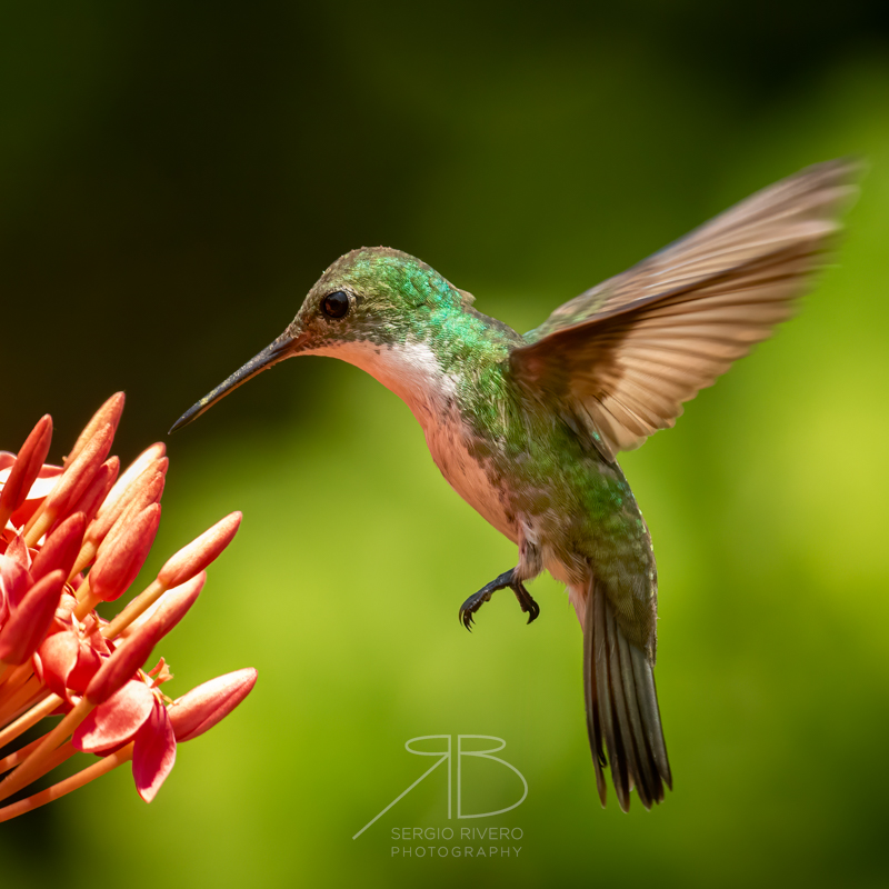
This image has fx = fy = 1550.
[INFO] sensor-to-hovering hummingbird at (576, 417) distance: 19.6 centimeters
[INFO] point (613, 293) observed depth: 18.8 centimeters
[INFO] depth to point (336, 739): 29.2 centimeters
[INFO] depth to point (483, 403): 18.7 centimeters
[INFO] distance camera to point (101, 679): 14.1 centimeters
